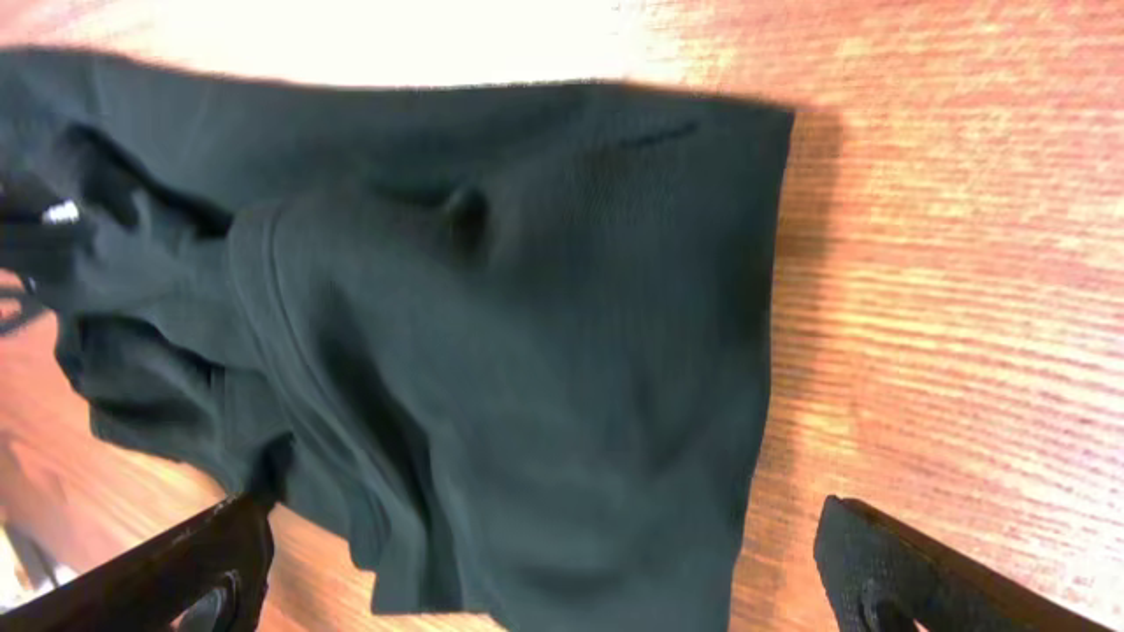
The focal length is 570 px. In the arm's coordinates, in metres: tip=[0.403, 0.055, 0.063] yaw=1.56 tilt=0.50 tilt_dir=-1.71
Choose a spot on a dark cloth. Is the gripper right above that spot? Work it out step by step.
Dark cloth: pixel (434, 280)
Spot straight below the gripper: (660, 392)
Offset right in the picture ≈ -0.054 m
Offset up in the picture ≈ 0.023 m
Picture right, in the arm's axes = (cos(yaw), sin(yaw)) = (cos(1.56), sin(1.56)) = (0.011, 1.000)
Picture up, in the arm's axes = (-sin(yaw), cos(yaw)) = (-1.000, 0.011)
Move = offset right × picture right + offset up × picture up = -0.054 × (0.011, 1.000) + 0.023 × (-1.000, 0.011) = (-0.024, -0.054) m
Target = tip + move = (0.403, 0.055) + (-0.024, -0.054) = (0.379, 0.001) m
Distance to move = √((-0.024)² + (-0.054)²) = 0.059 m
Lined up (within 0.02 m)? 0.059 ≥ 0.02, so no
